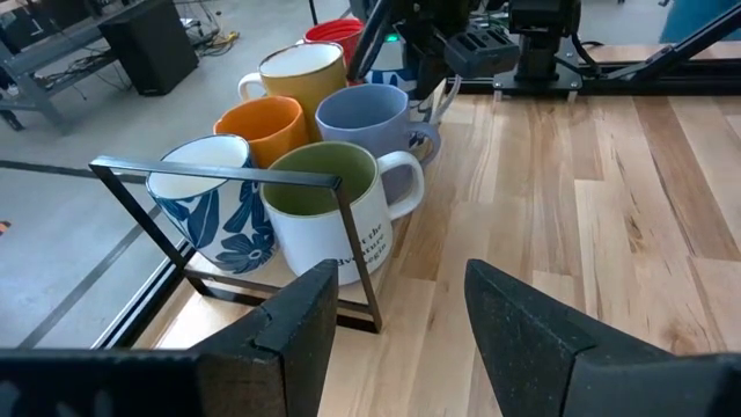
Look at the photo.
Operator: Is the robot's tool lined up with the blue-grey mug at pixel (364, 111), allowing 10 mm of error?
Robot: no
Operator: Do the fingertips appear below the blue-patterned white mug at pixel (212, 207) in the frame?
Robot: Yes.
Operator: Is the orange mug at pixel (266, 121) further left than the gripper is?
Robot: yes
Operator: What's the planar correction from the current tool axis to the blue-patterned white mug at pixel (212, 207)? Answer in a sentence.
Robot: Aligning the claw with the blue-patterned white mug at pixel (212, 207) in the end effector's frame takes 132 mm to the left and 38 mm down.
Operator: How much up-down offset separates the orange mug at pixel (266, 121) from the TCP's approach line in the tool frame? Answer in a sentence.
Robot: On the wrist cam picture, the orange mug at pixel (266, 121) is away from where the fingers aim, vertically, by 11 mm up.
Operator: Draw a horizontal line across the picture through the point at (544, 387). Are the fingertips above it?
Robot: Yes.
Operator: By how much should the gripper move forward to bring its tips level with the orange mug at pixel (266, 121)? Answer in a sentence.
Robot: The fingertips would draw level with the orange mug at pixel (266, 121) after a forward move of 303 mm.
